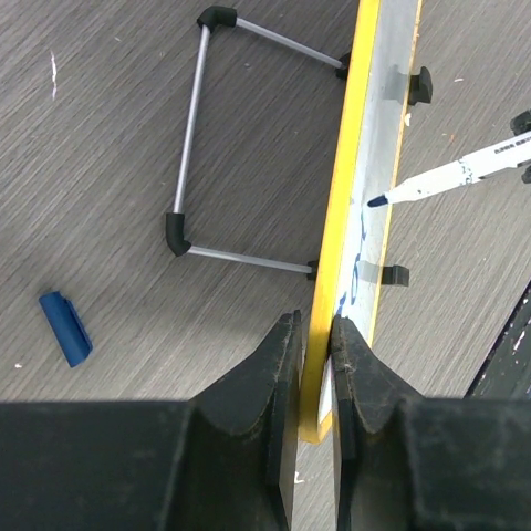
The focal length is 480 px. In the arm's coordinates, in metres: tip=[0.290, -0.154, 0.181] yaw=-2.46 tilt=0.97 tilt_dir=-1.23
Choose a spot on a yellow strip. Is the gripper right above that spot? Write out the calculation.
Yellow strip: at (312, 430)
Spot straight below the gripper: (198, 300)
Error right in the picture ≈ -0.009 m (measured parallel to the ground, though from here the point appears right of the landing spot)
Error up in the picture ≈ -0.026 m
Picture right, in the arm's axes = (cos(yaw), sin(yaw)) = (cos(-2.46), sin(-2.46)) = (-0.777, -0.630)
Picture up, in the arm's axes = (-sin(yaw), cos(yaw)) = (0.630, -0.777)
Move = error right × picture right + error up × picture up = -0.009 × (-0.777, -0.630) + (-0.026) × (0.630, -0.777) = (-0.009, 0.026) m
New position = tip + move = (0.290, -0.154) + (-0.009, 0.026) = (0.281, -0.128) m
Length of the move = √((-0.009)² + 0.026²) = 0.028 m
Lined up (within 0.02 m)? 0.028 ≥ 0.02, so no
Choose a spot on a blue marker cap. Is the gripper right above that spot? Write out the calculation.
Blue marker cap: at (61, 315)
Spot straight below the gripper: (198, 300)
Error right in the picture ≈ -0.077 m
Error up in the picture ≈ -0.006 m
Picture right, in the arm's axes = (cos(yaw), sin(yaw)) = (cos(-2.46), sin(-2.46)) = (-0.777, -0.630)
Picture up, in the arm's axes = (-sin(yaw), cos(yaw)) = (0.630, -0.777)
Move = error right × picture right + error up × picture up = -0.077 × (-0.777, -0.630) + (-0.006) × (0.630, -0.777) = (0.056, 0.053) m
New position = tip + move = (0.290, -0.154) + (0.056, 0.053) = (0.346, -0.101) m
Length of the move = √(0.056² + 0.053²) = 0.077 m
Lined up (within 0.02 m)? 0.077 ≥ 0.02, so no
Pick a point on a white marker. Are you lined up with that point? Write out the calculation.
White marker: at (521, 149)
Spot straight below the gripper: (198, 300)
Error right in the picture ≈ 0.063 m
Error up in the picture ≈ 0.057 m
Picture right, in the arm's axes = (cos(yaw), sin(yaw)) = (cos(-2.46), sin(-2.46)) = (-0.777, -0.630)
Picture up, in the arm's axes = (-sin(yaw), cos(yaw)) = (0.630, -0.777)
Move = error right × picture right + error up × picture up = 0.063 × (-0.777, -0.630) + 0.057 × (0.630, -0.777) = (-0.013, -0.084) m
New position = tip + move = (0.290, -0.154) + (-0.013, -0.084) = (0.277, -0.238) m
Length of the move = √((-0.013)² + (-0.084)²) = 0.085 m
Lined up (within 0.02 m)? 0.085 ≥ 0.02, so no
